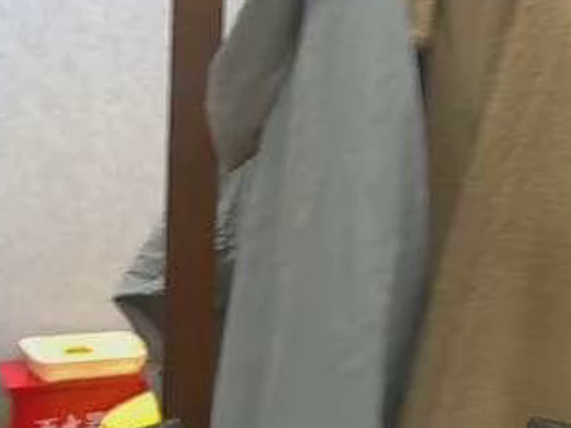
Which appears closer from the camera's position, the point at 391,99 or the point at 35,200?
the point at 391,99

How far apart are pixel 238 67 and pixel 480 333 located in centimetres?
20.9

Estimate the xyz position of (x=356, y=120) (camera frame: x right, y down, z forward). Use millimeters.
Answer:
(33, -43, 349)

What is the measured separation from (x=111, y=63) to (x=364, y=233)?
1.712 metres

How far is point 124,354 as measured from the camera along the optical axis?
1750mm

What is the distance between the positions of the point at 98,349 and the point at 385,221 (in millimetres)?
1553

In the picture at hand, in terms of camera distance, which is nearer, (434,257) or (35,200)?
(434,257)

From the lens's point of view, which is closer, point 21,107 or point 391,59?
point 391,59

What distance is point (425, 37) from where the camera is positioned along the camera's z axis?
398 mm

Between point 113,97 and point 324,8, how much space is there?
165.1cm

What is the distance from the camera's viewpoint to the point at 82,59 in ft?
6.270

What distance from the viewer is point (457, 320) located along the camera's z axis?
34.3cm

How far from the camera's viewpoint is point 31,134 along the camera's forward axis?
1.860 m

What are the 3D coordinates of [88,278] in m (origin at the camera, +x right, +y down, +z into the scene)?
(-0.505, 0.168, 1.944)

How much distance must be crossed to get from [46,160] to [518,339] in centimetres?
170.7

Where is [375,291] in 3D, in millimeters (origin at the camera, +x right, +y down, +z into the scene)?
(42, 36, 343)

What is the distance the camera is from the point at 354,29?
1.144 ft

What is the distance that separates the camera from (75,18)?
6.213ft

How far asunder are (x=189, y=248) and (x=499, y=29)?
0.309 metres

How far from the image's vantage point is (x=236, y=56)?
43.9 centimetres

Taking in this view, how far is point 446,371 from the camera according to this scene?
342 millimetres
